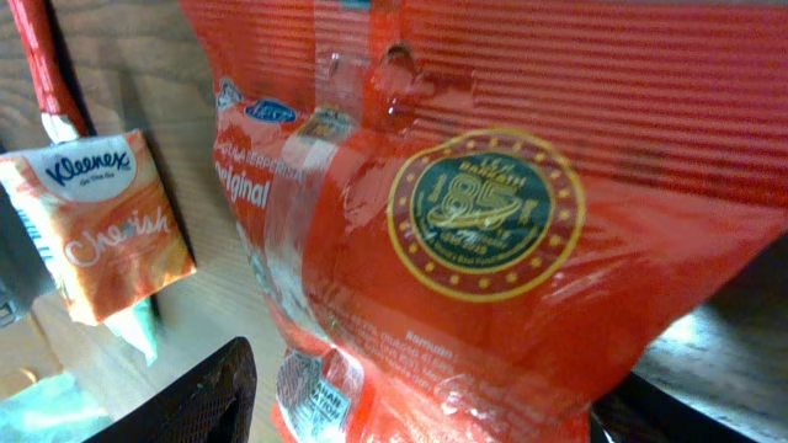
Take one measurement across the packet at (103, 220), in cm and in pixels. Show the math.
Actual size: about 7.2 cm
Edges: (64, 144), (143, 297)
Apparent size = sqrt((143 - 64)^2 + (297 - 144)^2) = 172 px
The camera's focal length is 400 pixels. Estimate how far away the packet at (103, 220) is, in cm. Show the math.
Distance = focal length * actual size / apparent size = 400 * 7.2 / 172 = 16.7 cm
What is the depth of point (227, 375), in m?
0.07
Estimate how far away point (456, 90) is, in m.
0.08
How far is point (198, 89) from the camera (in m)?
0.14
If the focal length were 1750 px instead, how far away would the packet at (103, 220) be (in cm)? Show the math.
Distance = focal length * actual size / apparent size = 1750 * 7.2 / 172 = 73.3 cm
